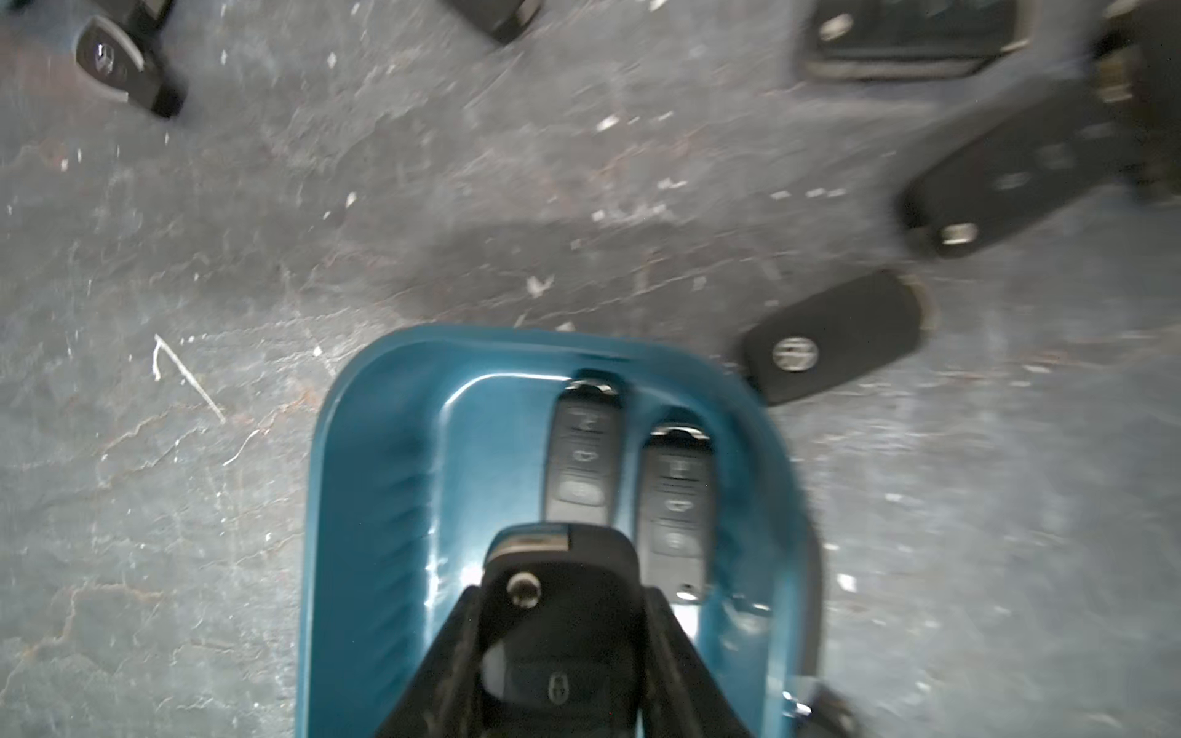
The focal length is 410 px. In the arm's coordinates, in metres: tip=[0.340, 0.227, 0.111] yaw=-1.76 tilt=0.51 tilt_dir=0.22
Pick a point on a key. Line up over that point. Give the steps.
Key: at (584, 459)
Where the gripper would land: (571, 605)
Offset right in the picture ≈ -0.012 m (measured parallel to the ground, though from here the point appears right of the landing spot)
Offset up in the picture ≈ 0.015 m
Picture right, in the arm's axes = (cos(yaw), sin(yaw)) = (cos(-1.76), sin(-1.76)) = (-0.188, -0.982)
Picture up, in the arm's axes = (-sin(yaw), cos(yaw)) = (0.982, -0.188)
Move = offset right * picture right + offset up * picture up = -0.012 * (-0.188, -0.982) + 0.015 * (0.982, -0.188) = (0.017, 0.009) m
Goal = tip + move = (0.340, 0.227) + (0.017, 0.009) = (0.357, 0.236) m
Distance to move = sqrt(0.017^2 + 0.009^2) = 0.019 m
Lined up to begin with (within 0.02 m)? 0.019 < 0.02, so yes
